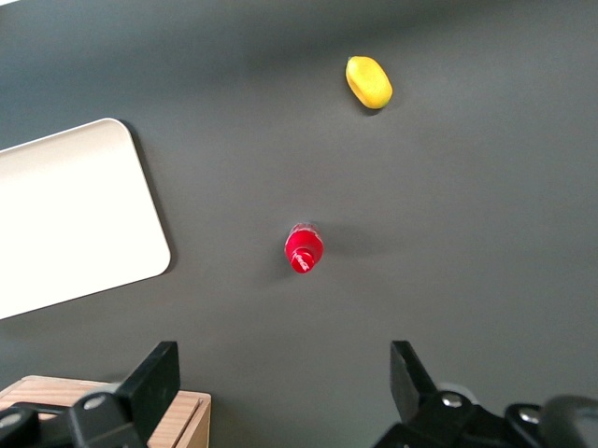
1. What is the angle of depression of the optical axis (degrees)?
83
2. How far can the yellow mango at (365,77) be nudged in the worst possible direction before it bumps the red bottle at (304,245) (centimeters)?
19.7
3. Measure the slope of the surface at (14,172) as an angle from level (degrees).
0
